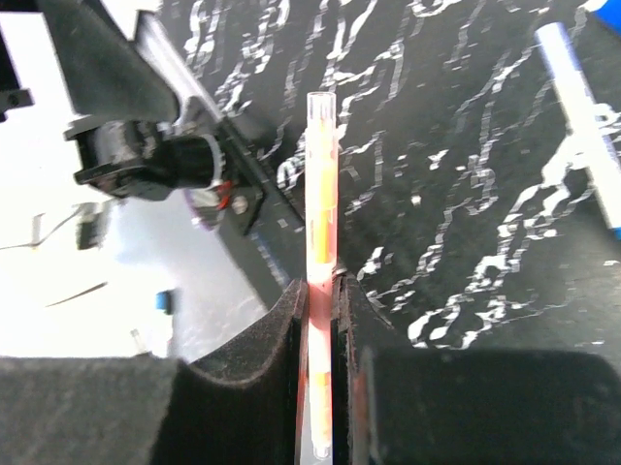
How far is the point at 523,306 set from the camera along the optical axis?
0.252 meters

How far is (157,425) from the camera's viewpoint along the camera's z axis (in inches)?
1.25

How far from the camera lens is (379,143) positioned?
1.075ft

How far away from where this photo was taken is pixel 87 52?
0.732 feet

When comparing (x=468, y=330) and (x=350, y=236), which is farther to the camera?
(x=350, y=236)

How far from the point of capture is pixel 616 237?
209 mm

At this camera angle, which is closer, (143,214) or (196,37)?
(196,37)

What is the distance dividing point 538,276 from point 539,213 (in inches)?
1.51

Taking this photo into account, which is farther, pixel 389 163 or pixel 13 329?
pixel 13 329

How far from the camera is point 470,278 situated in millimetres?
278

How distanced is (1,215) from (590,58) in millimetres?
502

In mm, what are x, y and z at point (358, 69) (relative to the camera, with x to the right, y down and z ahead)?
(39, -132, 337)

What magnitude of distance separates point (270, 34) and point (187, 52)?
18.4 centimetres

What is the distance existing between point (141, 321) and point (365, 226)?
622mm

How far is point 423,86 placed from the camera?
11.51 inches

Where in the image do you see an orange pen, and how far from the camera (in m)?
[320,194], 0.125 m

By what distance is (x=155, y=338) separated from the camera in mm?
770

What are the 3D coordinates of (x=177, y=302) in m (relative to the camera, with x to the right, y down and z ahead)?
(-0.207, 0.111, 0.677)
